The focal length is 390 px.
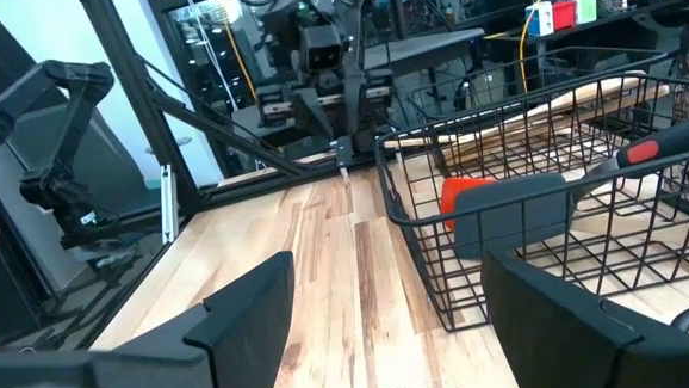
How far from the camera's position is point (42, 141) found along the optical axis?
6.325ft

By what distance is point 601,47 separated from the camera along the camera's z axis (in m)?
2.60

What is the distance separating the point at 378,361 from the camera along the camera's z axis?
1.012 feet

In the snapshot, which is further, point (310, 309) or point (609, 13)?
point (609, 13)

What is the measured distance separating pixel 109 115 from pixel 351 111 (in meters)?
3.10

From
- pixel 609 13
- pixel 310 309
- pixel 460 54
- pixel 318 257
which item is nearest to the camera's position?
pixel 310 309

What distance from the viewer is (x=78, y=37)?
2888 millimetres

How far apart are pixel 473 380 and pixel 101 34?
73.7cm

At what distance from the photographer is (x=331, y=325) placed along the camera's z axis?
36.3 cm

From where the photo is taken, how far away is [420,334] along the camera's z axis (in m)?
0.32

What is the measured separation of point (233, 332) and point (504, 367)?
0.27 m

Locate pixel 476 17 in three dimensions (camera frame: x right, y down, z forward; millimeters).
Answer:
(1200, -1605, 3457)

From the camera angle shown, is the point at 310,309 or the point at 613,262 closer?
the point at 613,262

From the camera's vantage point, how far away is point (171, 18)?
3.46m

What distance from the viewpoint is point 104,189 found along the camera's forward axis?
2140 mm

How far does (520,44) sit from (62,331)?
321.6cm

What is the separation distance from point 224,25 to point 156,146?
10.629 ft

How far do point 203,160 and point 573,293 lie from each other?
9.056ft

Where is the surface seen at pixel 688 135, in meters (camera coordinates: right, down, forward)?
(0.222, -0.038, 0.238)

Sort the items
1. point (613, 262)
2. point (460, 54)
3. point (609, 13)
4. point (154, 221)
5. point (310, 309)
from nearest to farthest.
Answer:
point (613, 262), point (310, 309), point (154, 221), point (460, 54), point (609, 13)

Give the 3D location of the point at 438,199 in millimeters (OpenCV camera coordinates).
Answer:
(127, 8, 519)

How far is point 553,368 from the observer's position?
73 millimetres

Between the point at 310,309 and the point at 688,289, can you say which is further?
the point at 310,309
